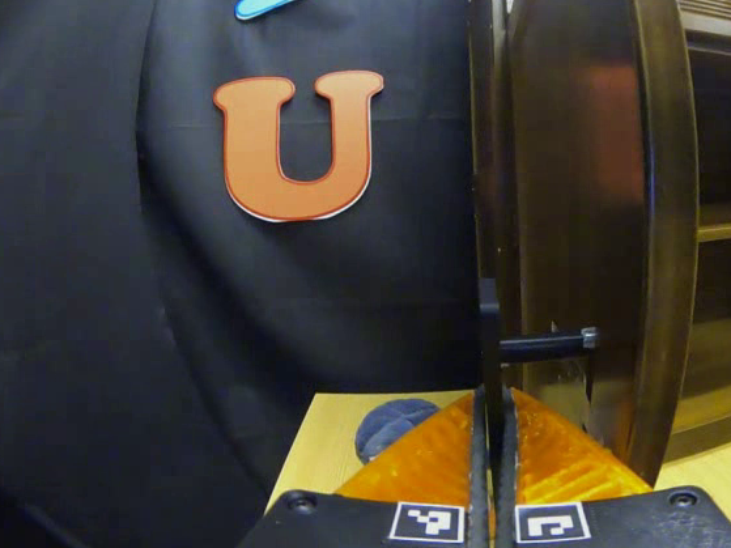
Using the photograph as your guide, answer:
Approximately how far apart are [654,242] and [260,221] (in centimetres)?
68.1

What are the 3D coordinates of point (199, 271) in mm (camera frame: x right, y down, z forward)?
(-313, 6, 740)

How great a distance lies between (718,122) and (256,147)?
842mm

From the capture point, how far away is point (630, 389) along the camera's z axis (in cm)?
11.3

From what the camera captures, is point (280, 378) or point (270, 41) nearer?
point (270, 41)

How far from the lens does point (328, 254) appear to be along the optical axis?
729 mm

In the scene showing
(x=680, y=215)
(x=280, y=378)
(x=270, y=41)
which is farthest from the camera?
(x=280, y=378)

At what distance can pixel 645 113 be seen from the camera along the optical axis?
0.089 meters

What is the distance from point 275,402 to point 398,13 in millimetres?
878

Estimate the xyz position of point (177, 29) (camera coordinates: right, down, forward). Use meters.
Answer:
(-0.413, -0.482, 0.622)

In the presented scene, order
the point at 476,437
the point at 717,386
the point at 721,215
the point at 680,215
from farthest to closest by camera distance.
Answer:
the point at 717,386
the point at 721,215
the point at 476,437
the point at 680,215

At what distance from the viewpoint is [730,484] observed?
0.307m

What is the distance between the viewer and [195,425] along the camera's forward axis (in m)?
0.692

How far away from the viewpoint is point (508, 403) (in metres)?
0.131

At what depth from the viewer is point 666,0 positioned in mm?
74

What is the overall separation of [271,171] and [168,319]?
0.347 meters

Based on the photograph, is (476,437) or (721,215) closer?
(476,437)

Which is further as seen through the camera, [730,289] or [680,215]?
[730,289]

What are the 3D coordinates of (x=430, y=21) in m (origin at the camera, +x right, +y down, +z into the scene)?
(0.088, -0.526, 0.641)

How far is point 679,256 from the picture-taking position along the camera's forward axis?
9.5cm

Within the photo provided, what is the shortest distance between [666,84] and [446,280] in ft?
2.152

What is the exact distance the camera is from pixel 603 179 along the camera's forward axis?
12.7cm

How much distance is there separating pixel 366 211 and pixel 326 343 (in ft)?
0.927
